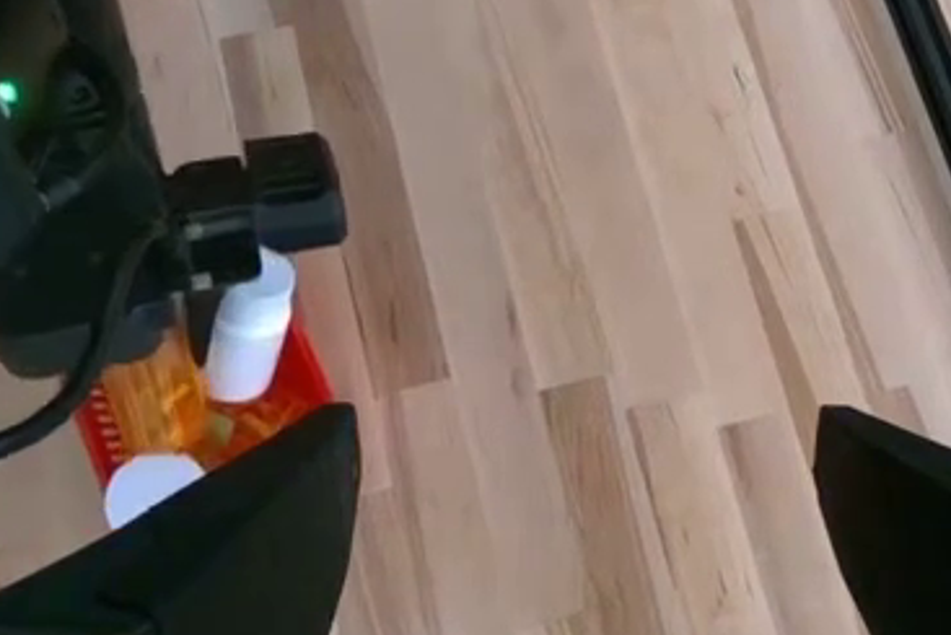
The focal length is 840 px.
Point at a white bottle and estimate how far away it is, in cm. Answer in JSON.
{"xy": [255, 312], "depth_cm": 36.9}
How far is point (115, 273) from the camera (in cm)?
24.8
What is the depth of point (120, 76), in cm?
25.0
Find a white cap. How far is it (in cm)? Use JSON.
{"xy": [151, 475], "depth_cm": 37.6}
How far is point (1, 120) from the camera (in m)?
0.182
